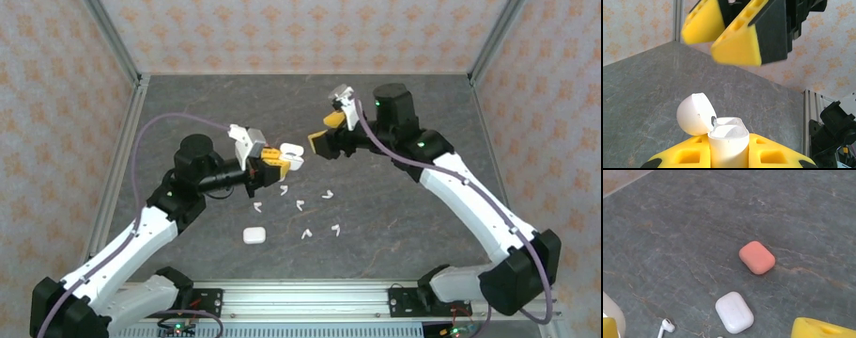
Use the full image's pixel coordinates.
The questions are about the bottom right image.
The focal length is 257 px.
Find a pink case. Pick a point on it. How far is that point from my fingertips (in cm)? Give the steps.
Where the fingertips would meet: at (705, 329), depth ≈ 9.3 cm
Pink case: at (757, 257), depth ≈ 42.6 cm
Forward = object depth - fingertip depth = 42.6 - 9.3 = 33.3 cm
Right of the fingertips ≈ 8.8 cm
Down from the fingertips ≈ 0.5 cm
Total distance = sqrt(forward^2 + right^2 + down^2) = sqrt(33.3^2 + 8.8^2 + 0.5^2) = 34.4 cm
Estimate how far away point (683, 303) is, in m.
0.424
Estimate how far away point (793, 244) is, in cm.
44.9
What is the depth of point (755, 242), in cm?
44.4
